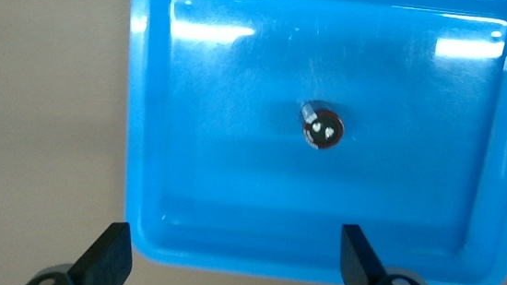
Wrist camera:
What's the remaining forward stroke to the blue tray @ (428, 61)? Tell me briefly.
The blue tray: 151 mm.
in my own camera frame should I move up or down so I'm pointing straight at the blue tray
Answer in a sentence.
Go up.
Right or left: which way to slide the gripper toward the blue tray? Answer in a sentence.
Pretty sure it's right.
